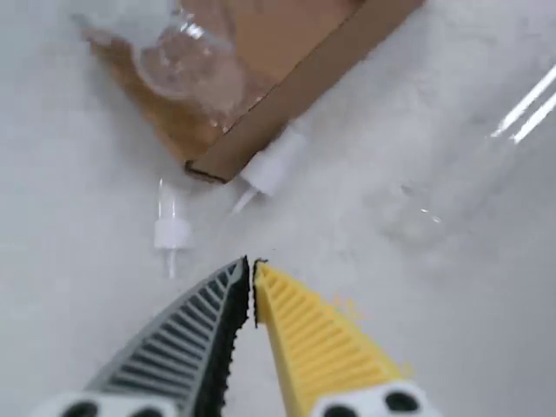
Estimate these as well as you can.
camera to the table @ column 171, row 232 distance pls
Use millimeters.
About 245 mm from the camera.
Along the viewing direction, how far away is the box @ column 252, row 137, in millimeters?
That's 228 mm.
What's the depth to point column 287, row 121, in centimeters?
Close to 23.7 cm.
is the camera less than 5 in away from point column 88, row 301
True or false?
false
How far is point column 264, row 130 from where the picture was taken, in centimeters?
23.1 cm or so.
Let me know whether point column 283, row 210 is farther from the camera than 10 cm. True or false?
true
